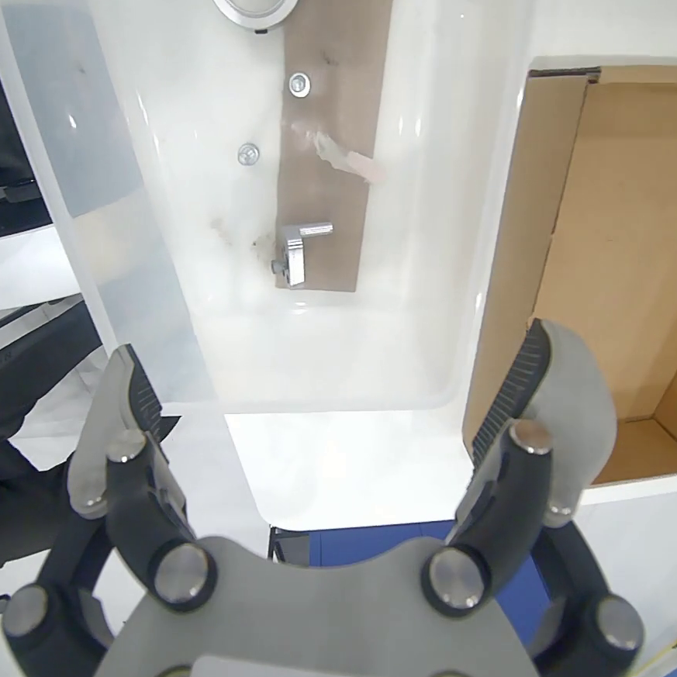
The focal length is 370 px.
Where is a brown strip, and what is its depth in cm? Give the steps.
Location: (341, 48)
Endpoints: (281, 102), (378, 114)
Apparent size = √((378 - 281)² + (114 - 102)²) = 98 px
Actual size ≈ 5.9 cm
Depth = focal length · actual size / apparent size = 370 · 5.9 / 98 = 22.3 cm
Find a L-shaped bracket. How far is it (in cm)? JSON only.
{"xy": [298, 250], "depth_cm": 25.0}
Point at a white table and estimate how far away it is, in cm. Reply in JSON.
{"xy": [178, 87], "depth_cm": 21.2}
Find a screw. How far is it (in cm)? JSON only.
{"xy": [247, 154], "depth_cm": 23.3}
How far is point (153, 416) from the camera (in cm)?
10.5
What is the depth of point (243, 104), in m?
0.218
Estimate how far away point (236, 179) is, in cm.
24.2
